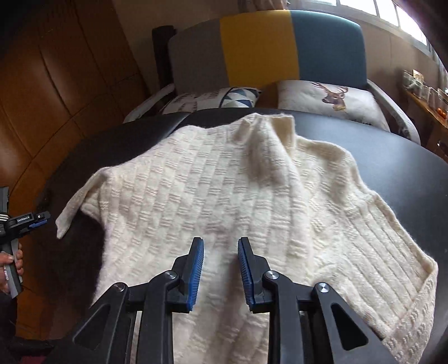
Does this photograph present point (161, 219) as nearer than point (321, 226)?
No

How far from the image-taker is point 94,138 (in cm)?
61.9

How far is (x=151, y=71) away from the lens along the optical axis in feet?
3.605

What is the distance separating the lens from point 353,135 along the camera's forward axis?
0.812ft

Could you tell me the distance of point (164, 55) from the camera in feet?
2.564

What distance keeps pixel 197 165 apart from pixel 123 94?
142.0 centimetres

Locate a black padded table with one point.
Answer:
[392,156]

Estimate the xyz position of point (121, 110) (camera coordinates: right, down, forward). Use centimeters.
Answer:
(-81.4, -69.8, 112.9)

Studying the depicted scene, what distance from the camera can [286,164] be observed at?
6.45 inches

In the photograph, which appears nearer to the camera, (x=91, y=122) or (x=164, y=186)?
(x=164, y=186)

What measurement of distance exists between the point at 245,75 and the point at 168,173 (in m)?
0.793

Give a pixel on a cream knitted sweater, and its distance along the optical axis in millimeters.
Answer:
[240, 196], 167 millimeters

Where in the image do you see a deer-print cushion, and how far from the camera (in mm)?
(331, 97), 483 mm

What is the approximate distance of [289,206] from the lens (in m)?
0.136

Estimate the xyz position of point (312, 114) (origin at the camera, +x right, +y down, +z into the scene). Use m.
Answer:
(0.205, -0.180, 0.314)

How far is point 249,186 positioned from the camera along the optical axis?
0.173 meters

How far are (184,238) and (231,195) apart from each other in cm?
6.3

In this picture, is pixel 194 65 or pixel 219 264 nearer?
pixel 219 264

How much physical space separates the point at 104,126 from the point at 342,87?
4.970 ft

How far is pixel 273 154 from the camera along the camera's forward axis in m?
0.176
